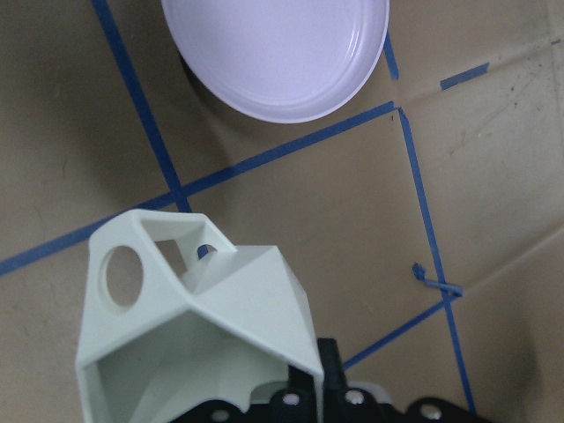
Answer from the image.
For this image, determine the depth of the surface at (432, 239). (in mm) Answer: Looks like 461 mm.
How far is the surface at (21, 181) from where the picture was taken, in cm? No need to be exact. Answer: It's 29 cm away.
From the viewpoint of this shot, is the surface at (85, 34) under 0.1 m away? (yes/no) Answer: no
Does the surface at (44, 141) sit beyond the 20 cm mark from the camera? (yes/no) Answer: yes
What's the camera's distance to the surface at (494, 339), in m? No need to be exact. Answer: It's 0.53 m away.
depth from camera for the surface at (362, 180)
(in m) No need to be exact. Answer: Its depth is about 0.41 m.
